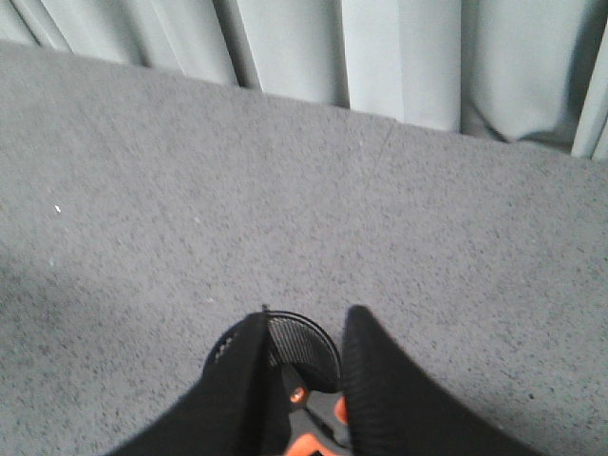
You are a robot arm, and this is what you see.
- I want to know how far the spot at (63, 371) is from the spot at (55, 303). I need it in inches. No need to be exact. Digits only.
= 3
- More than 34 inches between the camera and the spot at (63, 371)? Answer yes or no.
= No
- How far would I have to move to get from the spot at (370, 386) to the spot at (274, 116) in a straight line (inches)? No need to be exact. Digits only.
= 20
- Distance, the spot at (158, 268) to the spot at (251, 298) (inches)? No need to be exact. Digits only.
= 4
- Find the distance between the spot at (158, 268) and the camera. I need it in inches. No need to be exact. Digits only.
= 18
